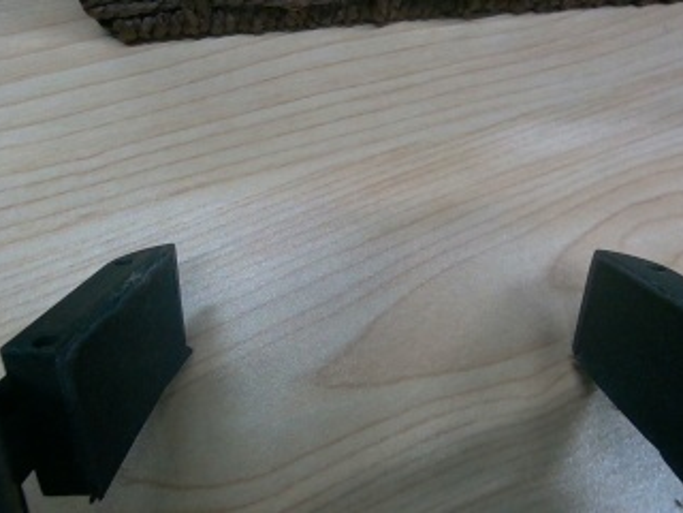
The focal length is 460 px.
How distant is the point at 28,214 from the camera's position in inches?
4.31

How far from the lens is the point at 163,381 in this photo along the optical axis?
7.9 cm

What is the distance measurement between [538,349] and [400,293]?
0.03 meters

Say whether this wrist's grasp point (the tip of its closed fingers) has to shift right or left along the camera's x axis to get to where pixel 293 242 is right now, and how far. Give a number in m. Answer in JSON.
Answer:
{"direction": "left", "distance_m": 0.020}

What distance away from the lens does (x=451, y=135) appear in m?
0.12

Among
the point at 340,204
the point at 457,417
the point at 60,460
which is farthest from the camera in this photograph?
the point at 340,204

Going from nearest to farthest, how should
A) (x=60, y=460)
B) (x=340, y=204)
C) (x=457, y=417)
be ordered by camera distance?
(x=60, y=460)
(x=457, y=417)
(x=340, y=204)

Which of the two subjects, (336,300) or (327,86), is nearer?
(336,300)

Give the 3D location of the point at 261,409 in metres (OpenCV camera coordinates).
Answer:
(-0.016, 0.030, 0.091)

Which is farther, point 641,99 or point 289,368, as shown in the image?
point 641,99

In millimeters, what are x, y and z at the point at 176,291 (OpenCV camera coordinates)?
(-30, 6, 83)

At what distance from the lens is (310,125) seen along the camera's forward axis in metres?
0.12

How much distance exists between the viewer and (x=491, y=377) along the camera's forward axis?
9.5 cm

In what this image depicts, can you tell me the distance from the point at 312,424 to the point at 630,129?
0.11 meters

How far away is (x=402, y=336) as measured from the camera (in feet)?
0.32

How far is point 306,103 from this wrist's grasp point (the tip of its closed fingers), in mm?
54

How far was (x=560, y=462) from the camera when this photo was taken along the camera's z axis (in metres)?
0.09

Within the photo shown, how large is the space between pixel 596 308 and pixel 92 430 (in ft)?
0.27

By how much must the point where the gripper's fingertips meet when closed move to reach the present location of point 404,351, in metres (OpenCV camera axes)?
(0.004, 0.012, -0.017)

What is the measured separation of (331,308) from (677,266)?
81 mm

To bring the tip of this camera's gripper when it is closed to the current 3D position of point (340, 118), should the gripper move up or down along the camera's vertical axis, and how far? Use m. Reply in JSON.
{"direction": "up", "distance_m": 0.044}

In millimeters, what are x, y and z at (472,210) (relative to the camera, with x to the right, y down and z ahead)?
(32, -11, 112)

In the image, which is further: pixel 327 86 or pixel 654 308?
pixel 327 86

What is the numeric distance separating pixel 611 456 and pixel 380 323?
0.166 ft

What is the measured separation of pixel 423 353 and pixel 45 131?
4.40 inches

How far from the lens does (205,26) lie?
0.13 metres

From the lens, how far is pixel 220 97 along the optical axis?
0.13m
